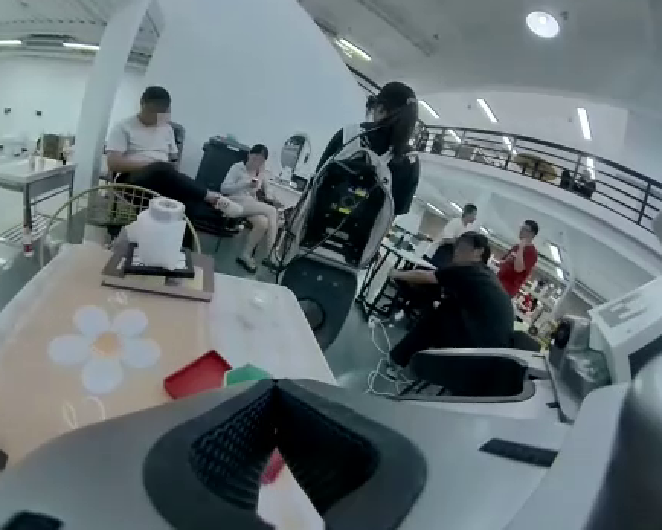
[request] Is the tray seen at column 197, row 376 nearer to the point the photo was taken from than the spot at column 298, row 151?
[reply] Yep.
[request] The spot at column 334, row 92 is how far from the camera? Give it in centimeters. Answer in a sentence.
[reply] The estimated depth of the spot at column 334, row 92 from the camera is 299.3 cm.
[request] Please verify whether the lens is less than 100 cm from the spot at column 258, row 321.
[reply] Yep.
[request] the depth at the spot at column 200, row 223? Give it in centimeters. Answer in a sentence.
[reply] The spot at column 200, row 223 appears at a camera distance of 215.1 cm.
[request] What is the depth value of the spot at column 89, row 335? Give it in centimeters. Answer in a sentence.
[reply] The distance between the lens and the spot at column 89, row 335 is 22.0 cm.
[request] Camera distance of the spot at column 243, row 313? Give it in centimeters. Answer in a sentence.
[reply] The spot at column 243, row 313 is at a depth of 47.2 cm.
